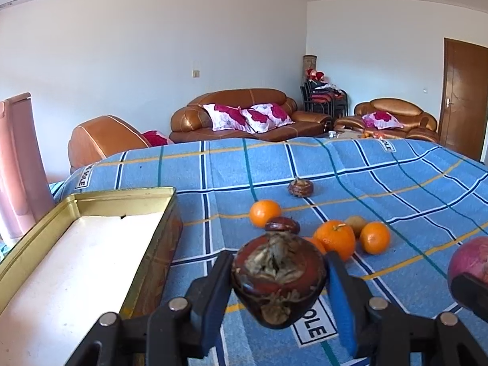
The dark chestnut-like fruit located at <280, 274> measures 0.04 m across.
